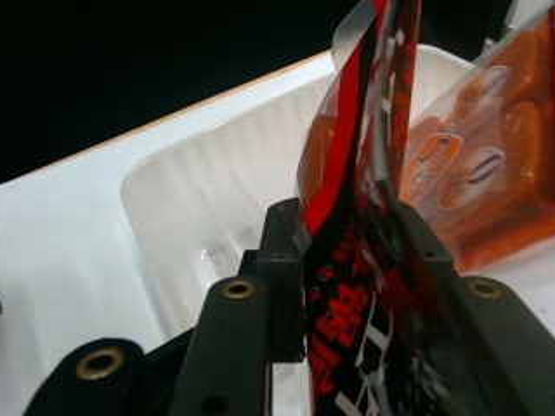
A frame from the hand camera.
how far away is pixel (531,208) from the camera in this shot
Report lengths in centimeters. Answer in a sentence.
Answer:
Pixel (531,208) lies at roughly 12.9 centimeters from the camera.
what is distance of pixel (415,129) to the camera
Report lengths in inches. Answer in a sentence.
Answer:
The distance from the camera to pixel (415,129) is 10.4 inches.
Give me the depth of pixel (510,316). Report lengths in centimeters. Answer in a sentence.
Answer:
Along the camera's viewing axis, pixel (510,316) is 5.9 centimeters out.
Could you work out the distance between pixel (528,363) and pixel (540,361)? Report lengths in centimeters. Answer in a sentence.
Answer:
The distance from pixel (528,363) to pixel (540,361) is 0.2 centimeters.
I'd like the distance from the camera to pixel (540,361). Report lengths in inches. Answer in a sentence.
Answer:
Measured from the camera, pixel (540,361) is 2.0 inches away.
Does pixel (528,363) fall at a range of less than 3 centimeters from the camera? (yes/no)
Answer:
no
